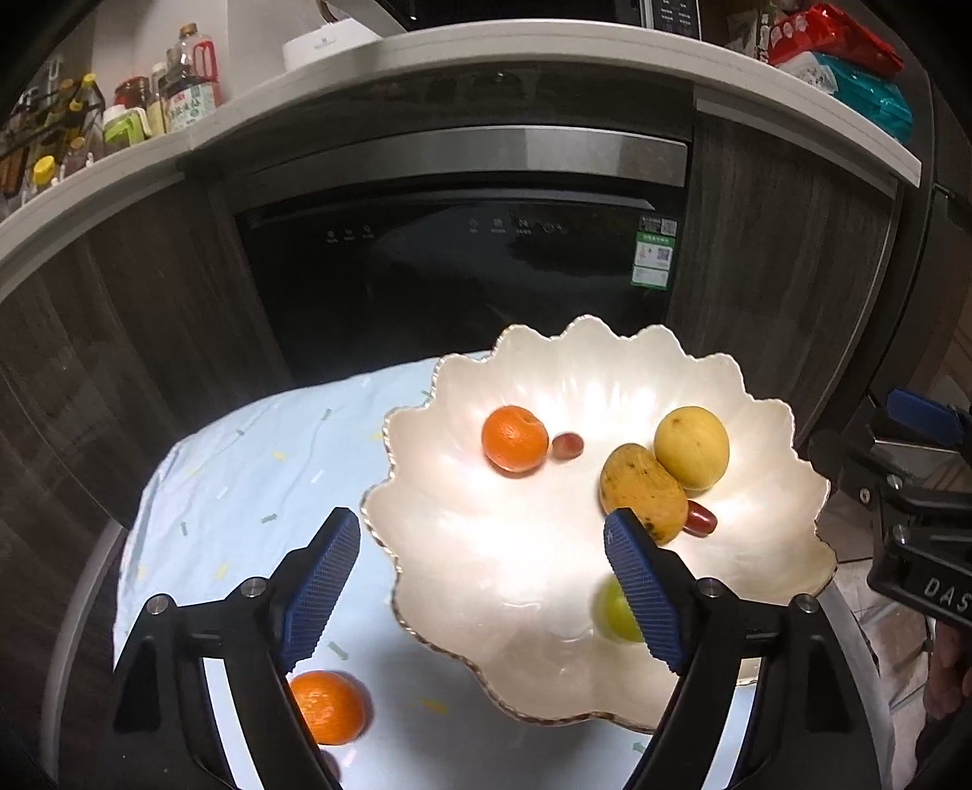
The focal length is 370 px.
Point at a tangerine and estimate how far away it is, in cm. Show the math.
Pixel: (514, 437)
Opposite edges: (489, 415), (539, 465)
Size in the image = sqrt((539 - 489)^2 + (465 - 415)^2) = 71 px
Real size: about 4.7 cm
Distance from the camera = focal length * real size / size in the image = 370 * 4.7 / 71 = 24.5 cm
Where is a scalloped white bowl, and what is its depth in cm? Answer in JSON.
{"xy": [501, 563], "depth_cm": 21.4}
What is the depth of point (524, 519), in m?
0.236
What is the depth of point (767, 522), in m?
0.188
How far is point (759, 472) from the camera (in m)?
0.210
